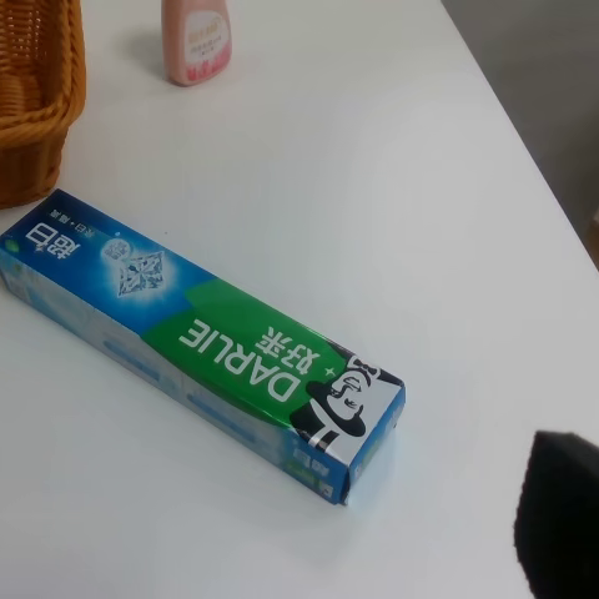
- How close are the fingertips to the blue-and-green DARLIE toothpaste box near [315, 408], distance-wise, in inches? Return JSON.
- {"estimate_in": 9.7}
